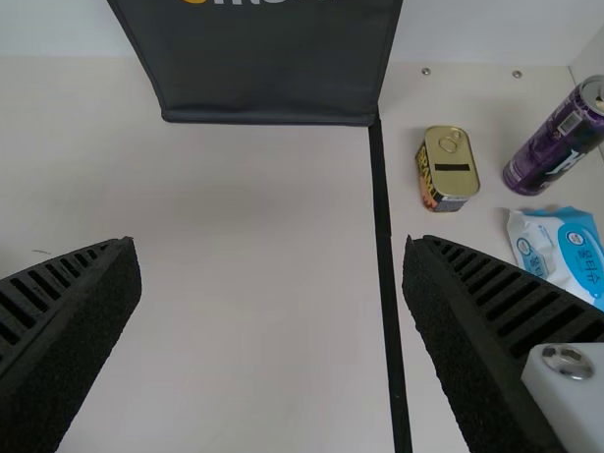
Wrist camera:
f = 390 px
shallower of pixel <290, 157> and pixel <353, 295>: pixel <353, 295>
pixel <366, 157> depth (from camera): 20.5 in
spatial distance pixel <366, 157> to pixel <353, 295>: 7.5 in
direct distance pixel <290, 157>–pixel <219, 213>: 4.8 in
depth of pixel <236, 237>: 18.5 in
